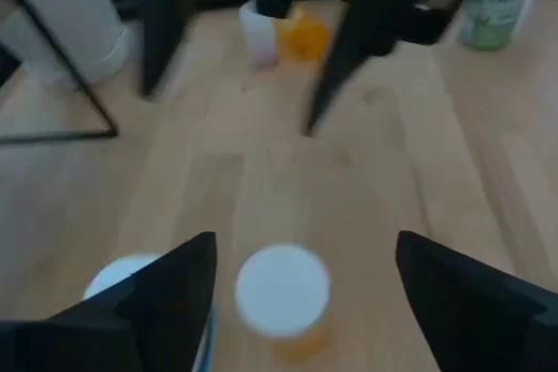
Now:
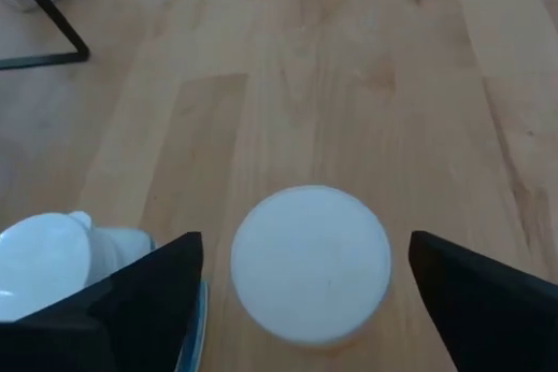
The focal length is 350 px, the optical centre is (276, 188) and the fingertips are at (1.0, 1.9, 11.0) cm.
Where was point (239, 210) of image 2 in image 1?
[238, 259]
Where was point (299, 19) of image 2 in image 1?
[283, 112]
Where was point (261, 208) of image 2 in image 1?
[252, 260]
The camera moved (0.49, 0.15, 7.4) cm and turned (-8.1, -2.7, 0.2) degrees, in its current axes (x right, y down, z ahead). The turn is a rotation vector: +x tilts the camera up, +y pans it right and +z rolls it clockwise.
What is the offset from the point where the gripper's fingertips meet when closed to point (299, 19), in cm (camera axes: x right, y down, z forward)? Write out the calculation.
In image 1: (283, 112)
Lens distortion: small
With the camera's turn undone = (283, 112) rotated by (8.1, 2.7, -0.2) degrees = (300, 58)
Shift in y = 58 - 19 = 39 px
Pixels from centre = 58 - 188 = -130 px
Depth = (focal length · move down - pixels from centre · move ahead) / shift = (350 · 0.15 - (-130) · 7.4) / 39 = (52.5 - (-962)) / 39 = 1014.5 / 39 = 26.0 cm
Right of the camera = (x - centre x) · depth / focal length = (299 - 276) · 26.0 / 350 = 1.7 cm
Down from the camera = (y - centre y) · depth / focal length = (19 - 188) · 26.0 / 350 = -12.6 cm
Offset = (right, down, depth) - fingertips = (1.7, -12.6, 26.0) - (1.0, 1.9, 11.0) = (0.7, -14.5, 15.0) cm
Between the fingers? no
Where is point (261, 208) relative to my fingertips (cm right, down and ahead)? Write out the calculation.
In image 1: (252, 260)
Lens distortion: small
With the camera's turn undone = (252, 260) rotated by (8.1, 2.7, -0.2) degrees = (269, 210)
Shift in x = 269 - 261 = 8 px, too small to triangulate
Estimated depth ≈ 10.7 cm
Right of the camera = (x - centre x) · depth / focal length = (261 - 276) · 10.7 / 350 = -0.5 cm
Down from the camera = (y - centre y) · depth / focal length = (208 - 188) · 10.7 / 350 = 0.6 cm
Offset = (right, down, depth) - fingertips = (-0.5, 0.6, 10.7) - (1.0, 1.9, 11.0) = (-1.5, -1.3, -0.3) cm
Between the fingers? maybe
